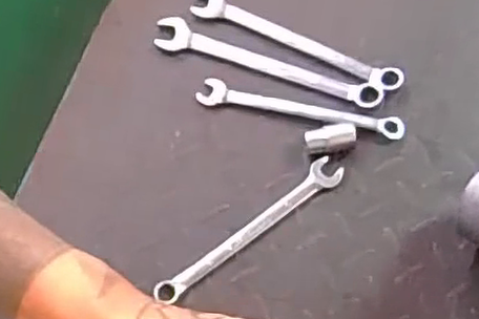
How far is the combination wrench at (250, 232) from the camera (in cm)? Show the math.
Opposite edges: (154, 298), (337, 165)
Actual size across the view ≈ 17.4 cm
Apparent size = √((337 - 154)² + (298 - 165)²) = 226 px
Focal length ≈ 700 px
Depth = focal length · actual size / apparent size = 700 · 17.4 / 226 = 53.9 cm
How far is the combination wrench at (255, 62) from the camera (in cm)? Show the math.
Opposite edges: (161, 31), (384, 95)
Actual size across the view ≈ 19.3 cm
Apparent size = √((384 - 161)² + (95 - 31)²) = 232 px
Depth = focal length · actual size / apparent size = 700 · 19.3 / 232 = 58.2 cm
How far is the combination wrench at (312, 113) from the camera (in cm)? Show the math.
Opposite edges: (195, 92), (405, 130)
Actual size across the view ≈ 17.2 cm
Apparent size = √((405 - 195)² + (130 - 92)²) = 213 px
Depth = focal length · actual size / apparent size = 700 · 17.2 / 213 = 56.5 cm
